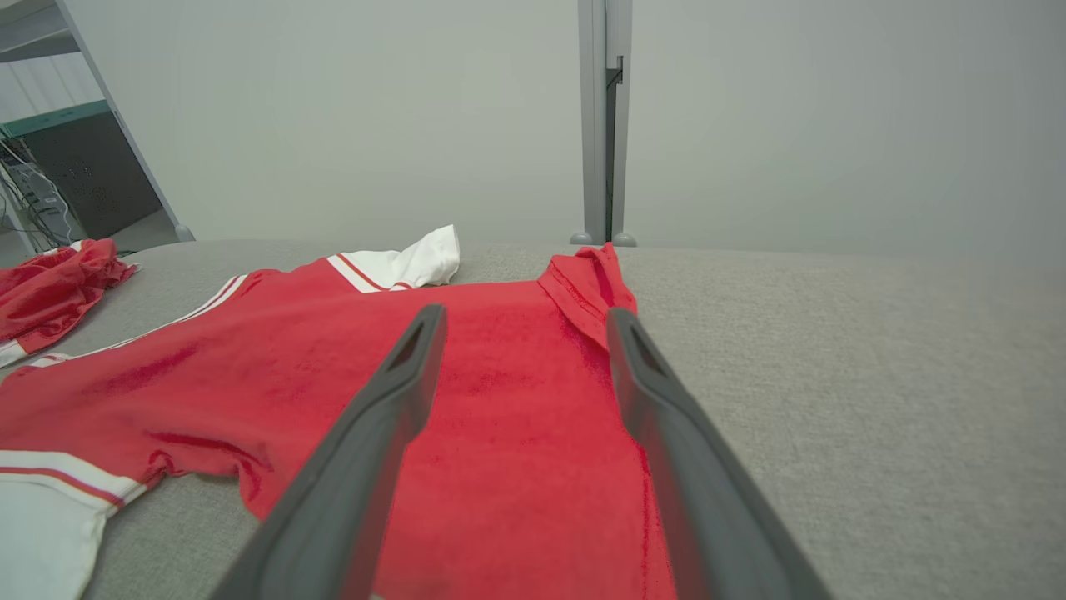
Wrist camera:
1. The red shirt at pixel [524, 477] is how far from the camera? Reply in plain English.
I'd say 175mm.
